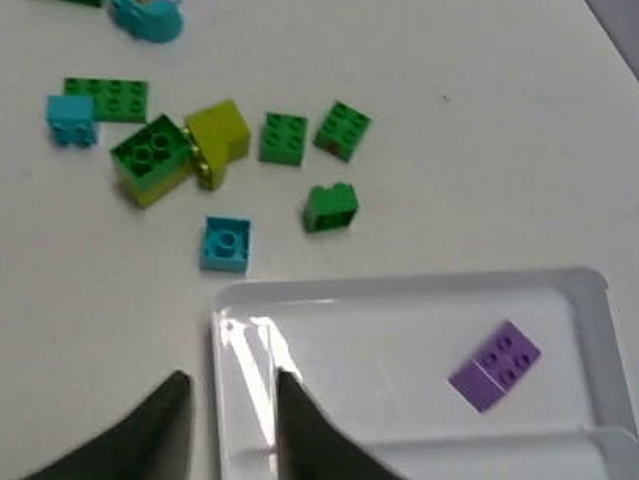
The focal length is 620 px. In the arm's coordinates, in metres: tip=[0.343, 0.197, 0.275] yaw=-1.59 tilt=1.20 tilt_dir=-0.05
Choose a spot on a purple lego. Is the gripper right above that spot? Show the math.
Purple lego: at (506, 355)
Going straight down, the gripper lands at: (210, 466)
Gap right in the image ~ 0.196 m
Gap up in the image ~ 0.075 m
Image right, in the arm's axes = (cos(yaw), sin(yaw)) = (cos(-1.59), sin(-1.59)) = (-0.019, -1.000)
Image up, in the arm's axes = (-sin(yaw), cos(yaw)) = (1.000, -0.019)
Move = gap right * image right + gap up * image up = 0.196 * (-0.019, -1.000) + 0.075 * (1.000, -0.019) = (0.071, -0.197) m
New position = tip + move = (0.343, 0.197) + (0.071, -0.197) = (0.414, 0.000) m
Distance to move = sqrt(0.071**2 + (-0.197)**2) = 0.209 m
Lined up (within 0.02 m)? 0.209 >= 0.02, so no
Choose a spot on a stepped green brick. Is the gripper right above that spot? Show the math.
Stepped green brick: at (121, 98)
Going straight down, the gripper lands at: (210, 466)
Gap right in the image ~ -0.077 m
Gap up in the image ~ 0.266 m
Image right, in the arm's axes = (cos(yaw), sin(yaw)) = (cos(-1.59), sin(-1.59)) = (-0.019, -1.000)
Image up, in the arm's axes = (-sin(yaw), cos(yaw)) = (1.000, -0.019)
Move = gap right * image right + gap up * image up = -0.077 * (-0.019, -1.000) + 0.266 * (1.000, -0.019) = (0.267, 0.072) m
New position = tip + move = (0.343, 0.197) + (0.267, 0.072) = (0.610, 0.269) m
Distance to move = sqrt(0.267**2 + 0.072**2) = 0.277 m
Lined up (within 0.02 m)? 0.277 >= 0.02, so no
